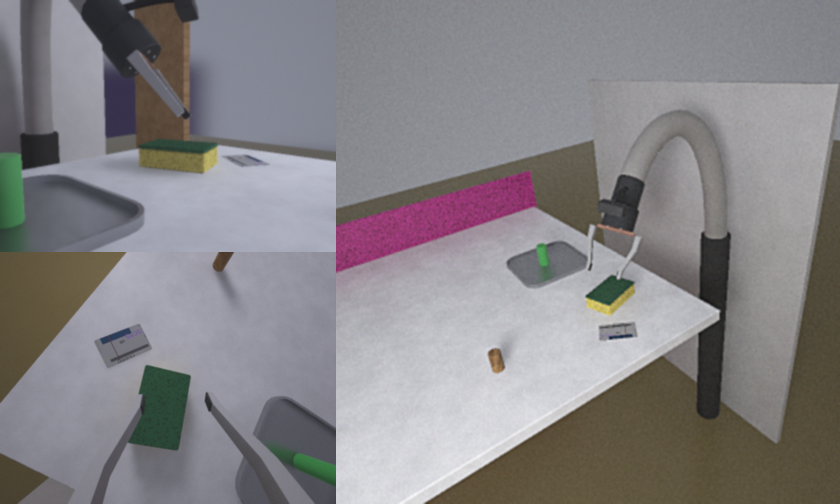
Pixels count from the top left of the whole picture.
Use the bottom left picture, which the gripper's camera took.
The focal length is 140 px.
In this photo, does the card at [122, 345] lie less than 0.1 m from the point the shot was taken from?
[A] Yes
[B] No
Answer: [B] No
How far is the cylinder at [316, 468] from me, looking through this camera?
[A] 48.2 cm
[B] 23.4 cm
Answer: [B] 23.4 cm
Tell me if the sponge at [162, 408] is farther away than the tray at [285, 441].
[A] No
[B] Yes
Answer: [A] No
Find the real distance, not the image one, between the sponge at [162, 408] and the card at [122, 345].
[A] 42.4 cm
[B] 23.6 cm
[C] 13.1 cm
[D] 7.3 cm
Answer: [C] 13.1 cm
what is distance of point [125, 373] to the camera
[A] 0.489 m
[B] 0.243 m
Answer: [B] 0.243 m
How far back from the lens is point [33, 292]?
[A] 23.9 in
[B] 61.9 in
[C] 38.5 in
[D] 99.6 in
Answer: [C] 38.5 in
